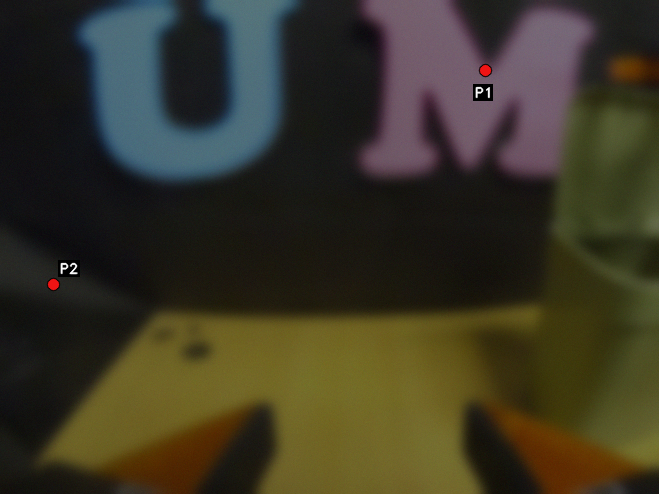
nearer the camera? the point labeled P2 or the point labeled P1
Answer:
the point labeled P1
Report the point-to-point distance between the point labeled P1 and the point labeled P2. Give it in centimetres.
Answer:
82.0cm
